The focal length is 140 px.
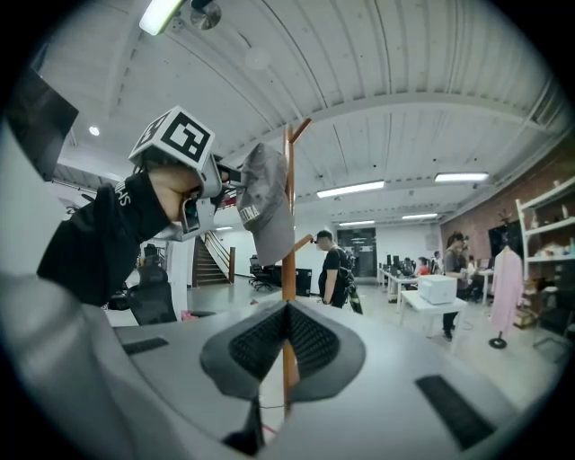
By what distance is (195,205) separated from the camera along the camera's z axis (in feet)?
0.54

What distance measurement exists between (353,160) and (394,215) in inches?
121.42

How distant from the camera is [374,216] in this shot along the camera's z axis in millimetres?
4107

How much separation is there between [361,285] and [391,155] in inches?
183.57

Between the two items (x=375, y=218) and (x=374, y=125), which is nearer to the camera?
(x=374, y=125)

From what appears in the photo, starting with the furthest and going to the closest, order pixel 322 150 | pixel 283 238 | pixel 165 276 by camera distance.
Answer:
1. pixel 322 150
2. pixel 165 276
3. pixel 283 238

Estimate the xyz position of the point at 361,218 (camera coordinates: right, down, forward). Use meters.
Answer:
(2.498, -0.486, 4.294)

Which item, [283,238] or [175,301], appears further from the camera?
[175,301]

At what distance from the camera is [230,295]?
315.0 cm

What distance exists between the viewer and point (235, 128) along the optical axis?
56.41 inches

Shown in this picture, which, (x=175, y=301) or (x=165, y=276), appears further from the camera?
(x=175, y=301)

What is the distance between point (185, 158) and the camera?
0.12 metres

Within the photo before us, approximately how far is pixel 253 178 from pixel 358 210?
15.484ft

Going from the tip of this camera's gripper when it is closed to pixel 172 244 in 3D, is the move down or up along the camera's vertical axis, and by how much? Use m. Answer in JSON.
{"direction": "down", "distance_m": 0.094}

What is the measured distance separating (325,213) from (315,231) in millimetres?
667

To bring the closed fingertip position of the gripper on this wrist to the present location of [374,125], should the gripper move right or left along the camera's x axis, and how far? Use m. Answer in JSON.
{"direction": "right", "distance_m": 1.080}

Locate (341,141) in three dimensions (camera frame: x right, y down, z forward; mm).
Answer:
(749, -1291, 1623)

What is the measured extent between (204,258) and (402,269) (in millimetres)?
5647

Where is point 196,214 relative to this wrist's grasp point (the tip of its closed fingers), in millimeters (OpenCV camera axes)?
(-124, -80, 63)

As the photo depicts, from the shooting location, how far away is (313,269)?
4213 millimetres

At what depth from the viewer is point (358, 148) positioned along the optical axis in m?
1.71

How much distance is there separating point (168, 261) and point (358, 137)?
3.01 meters

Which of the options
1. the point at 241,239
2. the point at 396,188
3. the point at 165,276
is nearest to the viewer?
the point at 165,276

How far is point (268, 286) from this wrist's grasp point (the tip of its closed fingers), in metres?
4.33

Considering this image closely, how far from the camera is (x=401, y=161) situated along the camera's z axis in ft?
5.78

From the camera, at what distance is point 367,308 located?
8.794 feet

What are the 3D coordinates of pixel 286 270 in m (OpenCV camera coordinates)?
(-0.006, 0.084, 0.293)
